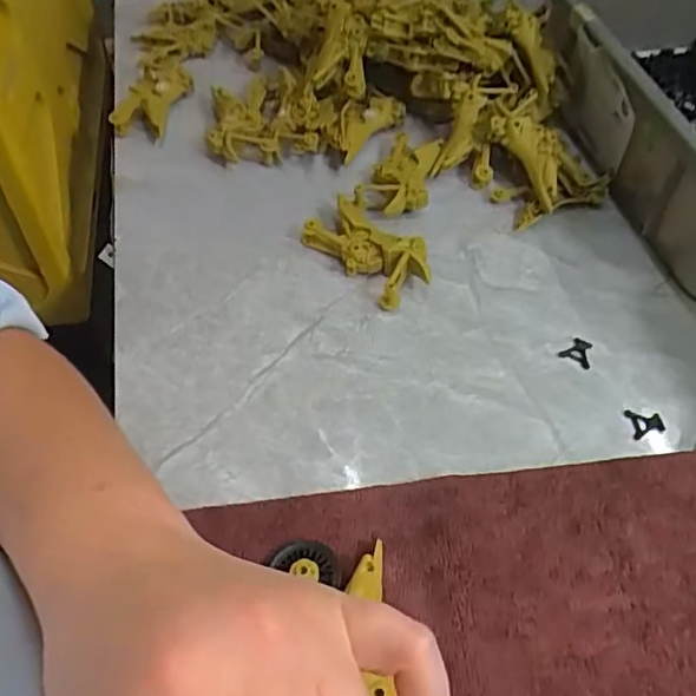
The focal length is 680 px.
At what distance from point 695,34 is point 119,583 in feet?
2.317

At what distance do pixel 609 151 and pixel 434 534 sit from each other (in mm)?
368

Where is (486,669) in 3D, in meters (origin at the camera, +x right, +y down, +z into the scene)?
(0.065, 0.151, 0.317)

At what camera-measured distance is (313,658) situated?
172mm

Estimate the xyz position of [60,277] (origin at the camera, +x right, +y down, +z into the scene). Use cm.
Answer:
(-23.3, -5.7, 55.0)

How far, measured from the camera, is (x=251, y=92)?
66.4cm

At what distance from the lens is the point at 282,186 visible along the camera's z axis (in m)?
0.587

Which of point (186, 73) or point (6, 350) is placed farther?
point (186, 73)

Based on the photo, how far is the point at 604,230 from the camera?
0.529m

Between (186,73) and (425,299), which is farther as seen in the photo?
(186,73)

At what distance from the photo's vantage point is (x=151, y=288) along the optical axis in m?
0.482

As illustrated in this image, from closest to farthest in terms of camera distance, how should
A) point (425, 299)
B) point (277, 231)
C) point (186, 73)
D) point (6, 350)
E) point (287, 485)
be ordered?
point (6, 350) → point (287, 485) → point (425, 299) → point (277, 231) → point (186, 73)

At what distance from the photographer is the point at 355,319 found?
18.37 inches

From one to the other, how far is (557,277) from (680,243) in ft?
0.280

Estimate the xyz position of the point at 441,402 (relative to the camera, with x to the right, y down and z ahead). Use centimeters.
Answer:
(5.9, 3.5, 42.9)

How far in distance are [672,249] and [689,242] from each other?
1.9 cm

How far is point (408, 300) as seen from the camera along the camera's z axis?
0.477 metres

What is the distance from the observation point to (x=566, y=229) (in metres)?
0.527

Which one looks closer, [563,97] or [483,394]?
[483,394]

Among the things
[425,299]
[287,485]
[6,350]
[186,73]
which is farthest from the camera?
[186,73]

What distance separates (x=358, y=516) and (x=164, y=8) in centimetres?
64.1

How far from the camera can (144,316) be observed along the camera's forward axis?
46.2 centimetres

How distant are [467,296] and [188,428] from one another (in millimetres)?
214
